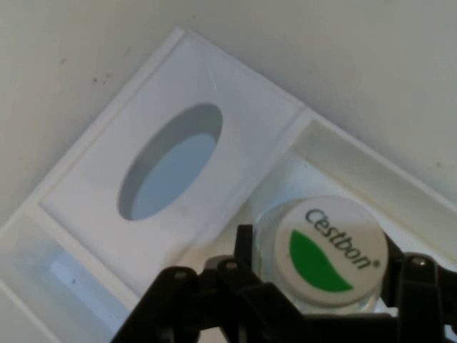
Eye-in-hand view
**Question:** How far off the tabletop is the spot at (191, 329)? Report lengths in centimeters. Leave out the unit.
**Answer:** 18.9

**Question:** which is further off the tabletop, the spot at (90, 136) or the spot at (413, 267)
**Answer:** spot at (413, 267)

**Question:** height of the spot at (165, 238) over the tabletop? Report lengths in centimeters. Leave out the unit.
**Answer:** 7.8

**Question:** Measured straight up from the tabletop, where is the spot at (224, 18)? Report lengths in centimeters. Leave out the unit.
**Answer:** 0.0

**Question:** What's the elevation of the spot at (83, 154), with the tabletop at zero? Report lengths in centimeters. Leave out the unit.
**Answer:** 8.0

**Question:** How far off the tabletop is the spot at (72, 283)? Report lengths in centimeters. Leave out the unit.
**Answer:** 0.0

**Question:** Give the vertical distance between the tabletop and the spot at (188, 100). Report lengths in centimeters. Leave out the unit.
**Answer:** 7.9

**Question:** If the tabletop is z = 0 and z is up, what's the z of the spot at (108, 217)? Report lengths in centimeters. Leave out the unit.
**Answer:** 7.8

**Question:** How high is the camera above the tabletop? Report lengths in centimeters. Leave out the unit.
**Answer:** 32.5

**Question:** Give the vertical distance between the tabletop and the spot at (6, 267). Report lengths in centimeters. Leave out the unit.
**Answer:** 7.2

